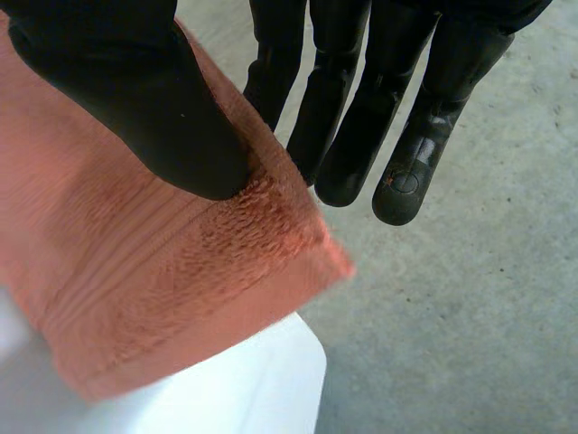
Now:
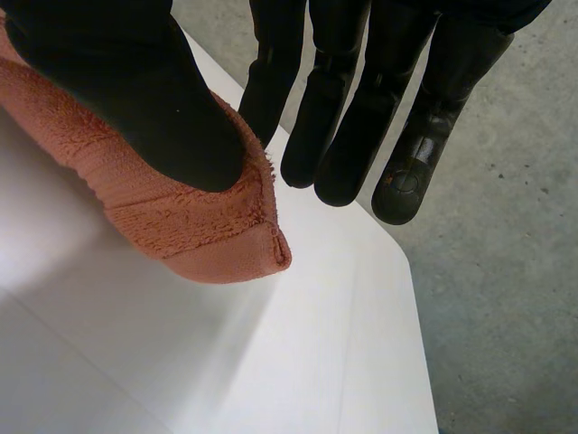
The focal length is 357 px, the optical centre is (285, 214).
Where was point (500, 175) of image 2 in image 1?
[408, 299]
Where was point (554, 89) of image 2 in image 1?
[450, 239]
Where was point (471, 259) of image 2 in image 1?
[382, 365]
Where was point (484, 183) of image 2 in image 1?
[395, 304]
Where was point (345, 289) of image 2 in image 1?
[242, 403]
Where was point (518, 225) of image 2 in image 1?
[421, 342]
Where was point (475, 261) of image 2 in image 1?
[385, 368]
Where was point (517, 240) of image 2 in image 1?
[420, 355]
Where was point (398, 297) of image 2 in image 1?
[300, 404]
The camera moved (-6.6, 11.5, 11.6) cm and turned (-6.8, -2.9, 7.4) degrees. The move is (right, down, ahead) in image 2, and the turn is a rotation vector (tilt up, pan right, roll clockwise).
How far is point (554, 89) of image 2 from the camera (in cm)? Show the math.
Same point in image 1: (450, 239)
Lens distortion: small
With the camera's turn undone = (450, 239) rotated by (6.8, 2.9, -7.4) degrees = (472, 174)
Disparity in y = 174 - 89 = 85 px
Pixels from centre = 174 - 214 = -40 px
Depth = (focal length * move down - pixels from centre * move ahead) / disparity = (357 * 11.5 - (-40) * 11.6) / 85 = (4105.5 - (-464)) / 85 = 4569.5 / 85 = 53.8 cm
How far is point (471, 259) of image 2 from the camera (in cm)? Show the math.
Same point in image 1: (382, 365)
Lens distortion: small
With the camera's turn undone = (382, 365) rotated by (6.8, 2.9, -7.4) degrees = (413, 305)
Disparity in x = 413 - 471 = -58 px
Pixels from centre = 413 - 285 = 128 px
Depth = (focal length * move right - pixels from centre * move ahead) / disparity = (357 * (-6.6) - 128 * 11.6) / (-58) = (-2356.2 - 1484.8) / (-58) = -3841 / (-58) = 66.2 cm
